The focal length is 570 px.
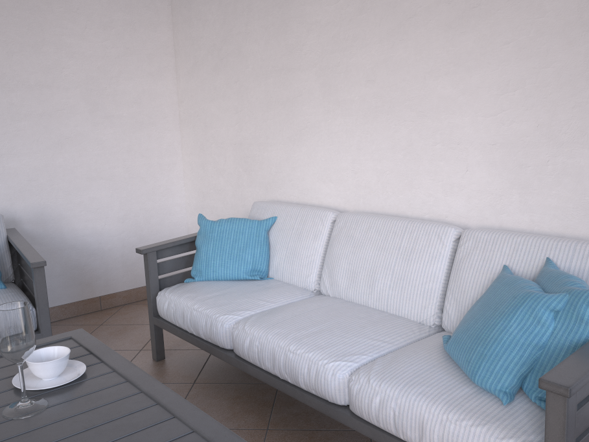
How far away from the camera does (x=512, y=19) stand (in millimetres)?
2092

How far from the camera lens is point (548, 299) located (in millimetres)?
1575

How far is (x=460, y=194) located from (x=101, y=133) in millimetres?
2392

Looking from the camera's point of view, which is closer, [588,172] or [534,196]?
[588,172]

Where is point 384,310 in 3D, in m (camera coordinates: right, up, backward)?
(0.37, -0.36, -2.34)

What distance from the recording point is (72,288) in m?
3.69

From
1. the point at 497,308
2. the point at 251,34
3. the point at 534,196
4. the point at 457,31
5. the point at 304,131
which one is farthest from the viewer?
the point at 251,34

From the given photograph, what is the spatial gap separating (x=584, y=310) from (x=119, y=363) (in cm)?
134

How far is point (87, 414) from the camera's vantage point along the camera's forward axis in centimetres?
147

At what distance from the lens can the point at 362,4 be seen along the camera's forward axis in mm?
2621

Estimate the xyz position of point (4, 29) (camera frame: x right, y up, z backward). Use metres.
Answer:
(-1.66, 1.10, -3.28)

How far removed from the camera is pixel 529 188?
2.14 metres

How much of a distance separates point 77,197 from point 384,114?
2.10m

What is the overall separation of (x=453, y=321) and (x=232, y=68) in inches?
83.0

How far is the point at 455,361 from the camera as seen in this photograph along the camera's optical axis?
5.79 ft

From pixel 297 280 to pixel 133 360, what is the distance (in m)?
0.99

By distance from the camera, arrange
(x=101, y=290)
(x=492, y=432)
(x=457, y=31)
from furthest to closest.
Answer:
(x=101, y=290)
(x=457, y=31)
(x=492, y=432)

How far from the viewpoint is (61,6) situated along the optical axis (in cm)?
347

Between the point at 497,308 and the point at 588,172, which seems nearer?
the point at 497,308

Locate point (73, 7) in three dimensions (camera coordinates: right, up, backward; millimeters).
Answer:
(-1357, 1311, -3511)

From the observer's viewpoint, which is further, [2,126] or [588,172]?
[2,126]

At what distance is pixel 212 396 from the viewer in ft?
8.35

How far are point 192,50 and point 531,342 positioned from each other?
117 inches
